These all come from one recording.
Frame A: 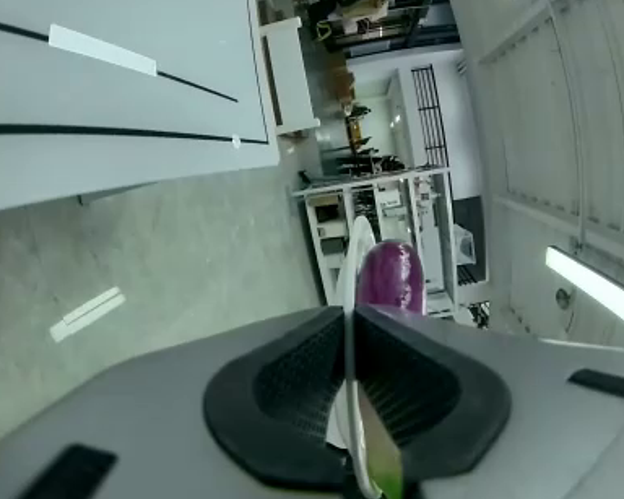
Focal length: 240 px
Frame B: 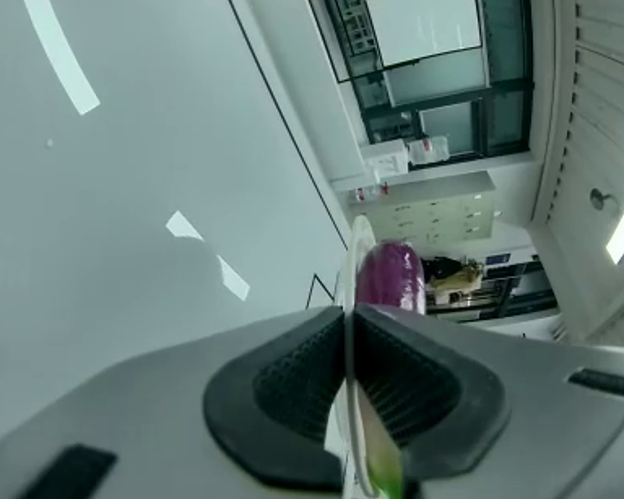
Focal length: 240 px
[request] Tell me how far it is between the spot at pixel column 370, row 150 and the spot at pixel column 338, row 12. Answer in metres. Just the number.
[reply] 1.55
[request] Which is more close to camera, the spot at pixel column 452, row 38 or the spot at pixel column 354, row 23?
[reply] spot at pixel column 452, row 38
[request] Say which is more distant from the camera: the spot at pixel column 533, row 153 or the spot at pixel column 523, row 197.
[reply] spot at pixel column 523, row 197
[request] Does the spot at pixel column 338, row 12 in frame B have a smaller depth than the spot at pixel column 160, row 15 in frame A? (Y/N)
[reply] N
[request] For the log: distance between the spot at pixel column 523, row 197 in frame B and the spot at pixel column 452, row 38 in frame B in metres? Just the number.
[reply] 2.58
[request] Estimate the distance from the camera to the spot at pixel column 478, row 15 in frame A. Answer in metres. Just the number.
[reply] 1.80
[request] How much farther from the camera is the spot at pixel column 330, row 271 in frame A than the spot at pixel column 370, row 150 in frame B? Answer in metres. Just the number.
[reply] 0.91
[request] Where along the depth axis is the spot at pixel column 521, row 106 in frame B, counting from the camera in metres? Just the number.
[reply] 2.03
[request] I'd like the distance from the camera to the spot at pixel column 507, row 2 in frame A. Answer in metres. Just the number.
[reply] 1.23
